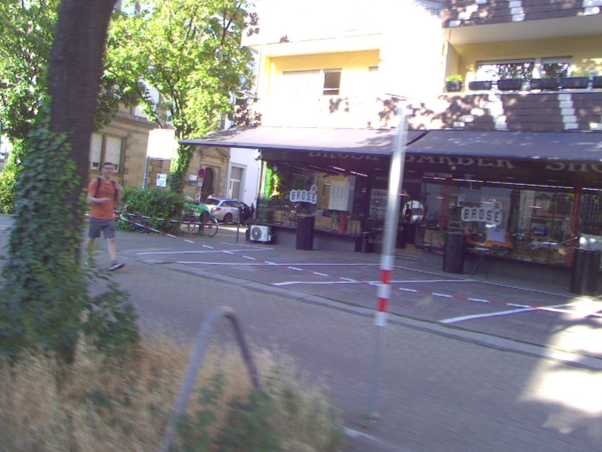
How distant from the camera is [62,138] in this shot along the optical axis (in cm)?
385

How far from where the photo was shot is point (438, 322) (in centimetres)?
684

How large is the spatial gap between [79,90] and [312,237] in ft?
36.9

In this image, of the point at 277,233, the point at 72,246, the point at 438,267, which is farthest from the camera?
the point at 277,233

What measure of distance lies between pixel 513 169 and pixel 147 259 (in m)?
8.95

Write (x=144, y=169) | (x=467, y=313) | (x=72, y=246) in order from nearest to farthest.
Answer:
(x=72, y=246) < (x=467, y=313) < (x=144, y=169)

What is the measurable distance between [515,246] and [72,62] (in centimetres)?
1184

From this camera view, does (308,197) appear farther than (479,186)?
No

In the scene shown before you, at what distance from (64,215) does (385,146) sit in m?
8.16

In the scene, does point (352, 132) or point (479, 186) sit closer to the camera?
point (352, 132)

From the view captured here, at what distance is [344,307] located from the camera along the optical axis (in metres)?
7.40

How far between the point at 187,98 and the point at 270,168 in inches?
137

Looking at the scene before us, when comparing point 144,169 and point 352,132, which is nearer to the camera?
point 352,132

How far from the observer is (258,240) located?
16.6 m

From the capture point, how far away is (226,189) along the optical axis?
33175 mm

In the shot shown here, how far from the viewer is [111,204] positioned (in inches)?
329

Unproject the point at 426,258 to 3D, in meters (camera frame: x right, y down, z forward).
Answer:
(3.62, 0.91, 13.88)

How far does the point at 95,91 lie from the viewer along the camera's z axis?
392 cm

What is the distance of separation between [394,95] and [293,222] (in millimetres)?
13341

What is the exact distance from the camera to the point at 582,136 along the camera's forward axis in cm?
1008

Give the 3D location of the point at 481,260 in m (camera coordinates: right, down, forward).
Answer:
(4.90, 0.90, 13.02)

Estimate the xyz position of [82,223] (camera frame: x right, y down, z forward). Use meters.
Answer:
(-1.73, -0.02, 3.95)

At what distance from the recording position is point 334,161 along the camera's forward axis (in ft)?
49.2
